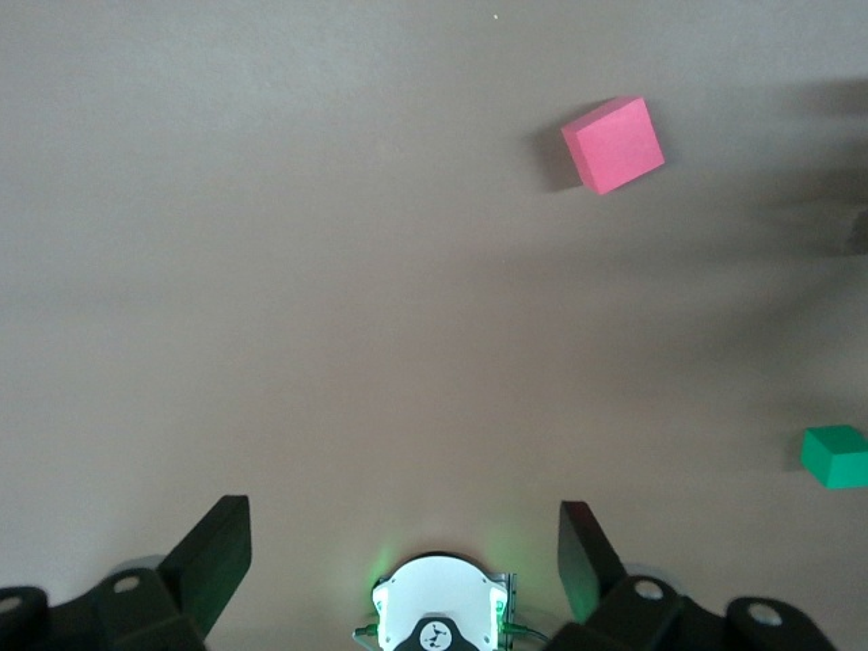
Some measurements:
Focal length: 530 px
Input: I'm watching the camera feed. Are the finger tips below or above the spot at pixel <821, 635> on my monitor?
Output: above
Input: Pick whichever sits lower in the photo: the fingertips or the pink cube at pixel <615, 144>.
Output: the fingertips
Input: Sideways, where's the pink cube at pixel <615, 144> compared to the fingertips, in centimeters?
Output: 15.8 cm right
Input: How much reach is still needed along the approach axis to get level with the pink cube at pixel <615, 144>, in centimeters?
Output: approx. 29.3 cm
